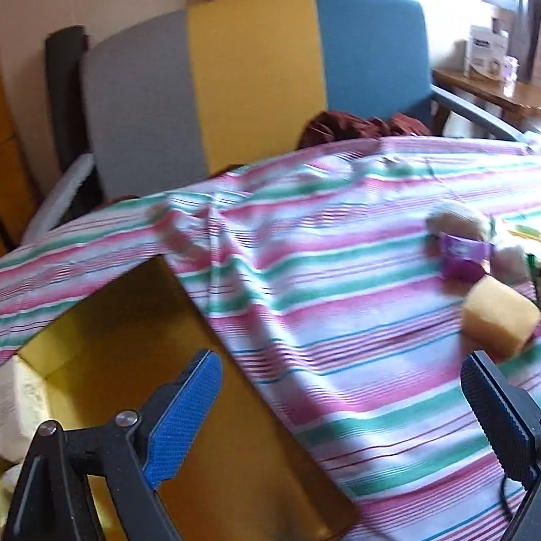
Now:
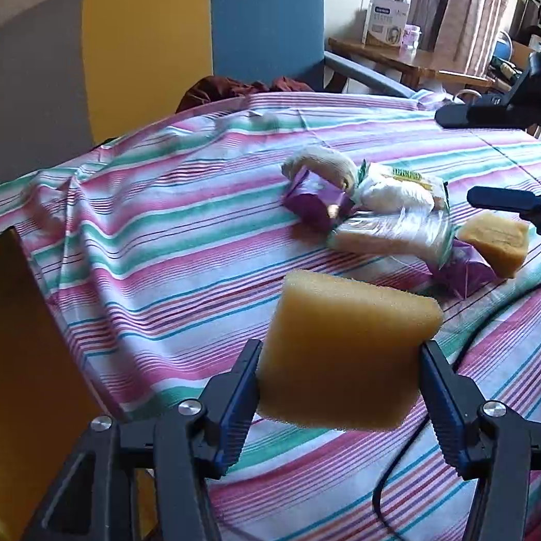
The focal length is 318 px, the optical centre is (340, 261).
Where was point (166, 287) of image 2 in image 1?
[328, 328]
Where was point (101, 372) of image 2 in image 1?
[268, 399]
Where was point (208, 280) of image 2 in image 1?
[367, 324]
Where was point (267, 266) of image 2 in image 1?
[419, 314]
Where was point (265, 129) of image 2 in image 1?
[398, 175]
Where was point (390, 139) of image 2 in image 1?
[508, 190]
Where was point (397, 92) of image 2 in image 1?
[504, 132]
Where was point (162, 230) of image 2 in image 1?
[317, 272]
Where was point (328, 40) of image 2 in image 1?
[432, 72]
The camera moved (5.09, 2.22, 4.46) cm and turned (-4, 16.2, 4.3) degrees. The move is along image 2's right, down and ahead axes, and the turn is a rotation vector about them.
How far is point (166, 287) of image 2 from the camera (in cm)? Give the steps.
In image 1: (328, 328)
Lens distortion: too large to triangulate
Estimated depth ≈ 21.6 cm
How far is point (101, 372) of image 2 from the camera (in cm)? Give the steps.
In image 1: (268, 399)
Lens distortion: too large to triangulate
Estimated depth ≈ 16.0 cm
